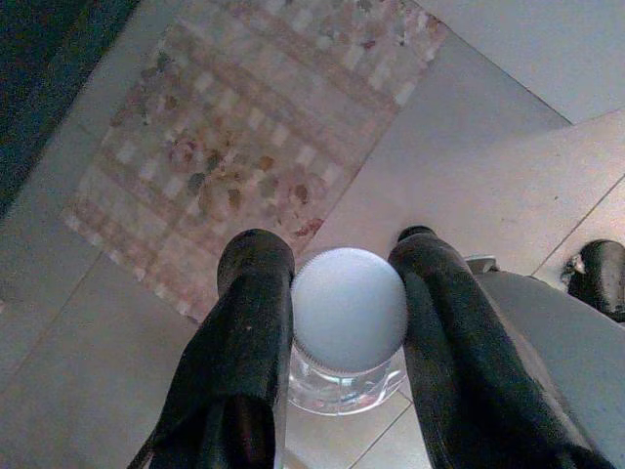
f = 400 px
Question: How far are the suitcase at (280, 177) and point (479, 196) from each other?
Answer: I don't see a suitcase.

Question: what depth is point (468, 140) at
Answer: About 0.62m.

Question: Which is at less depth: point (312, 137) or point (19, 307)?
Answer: Point (312, 137).

